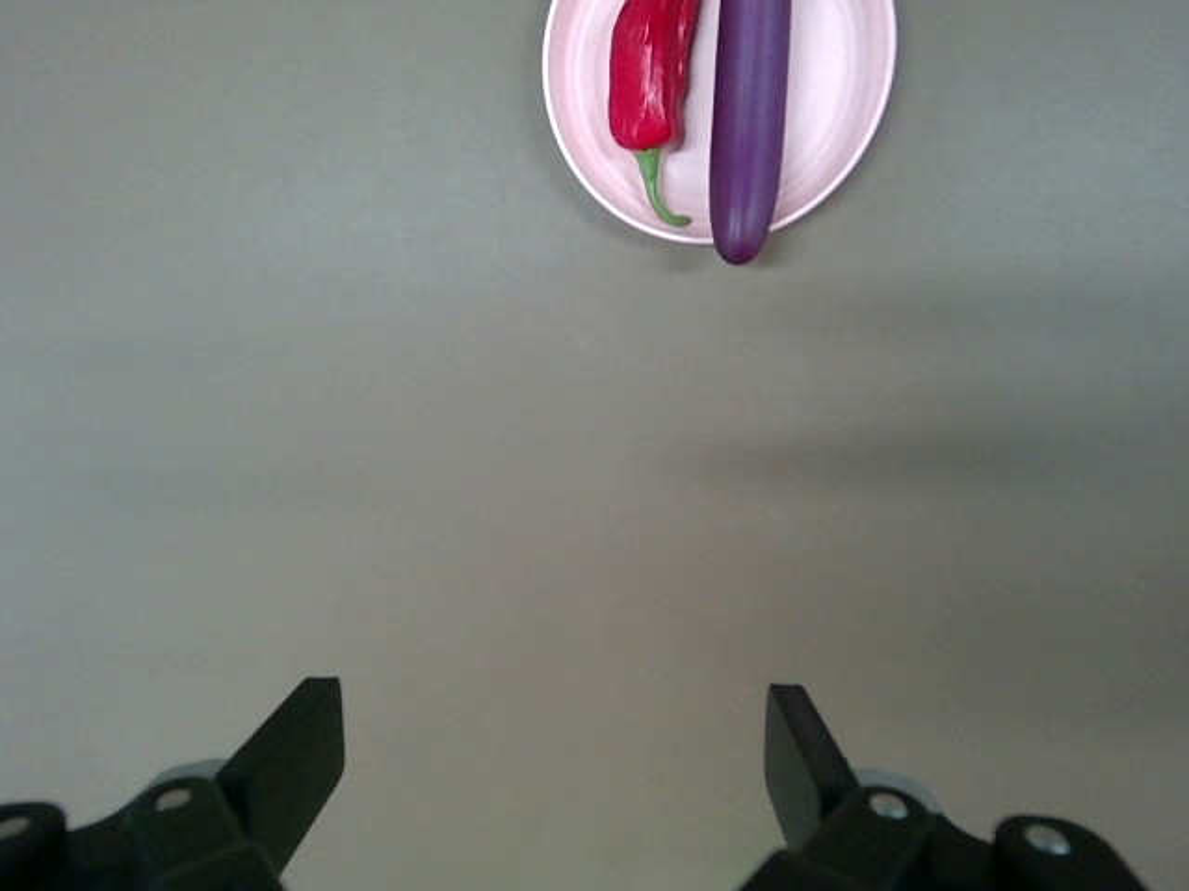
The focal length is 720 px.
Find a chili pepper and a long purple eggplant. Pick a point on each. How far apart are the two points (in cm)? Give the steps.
Chili pepper: at (654, 28), depth ≈ 39.2 cm
Long purple eggplant: at (753, 149), depth ≈ 39.2 cm
Offset across the image ≈ 8.6 cm
Depth offset = 39.2 − 39.2 = 0.0 cm
Total distance = √(offset across the image² + depth offset²) = √(8.6² + 0.0²) = 8.6 cm
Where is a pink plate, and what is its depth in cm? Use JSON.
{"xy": [844, 38], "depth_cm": 41.1}
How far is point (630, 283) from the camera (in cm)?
47.2
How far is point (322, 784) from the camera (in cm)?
14.1
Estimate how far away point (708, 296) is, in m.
0.468
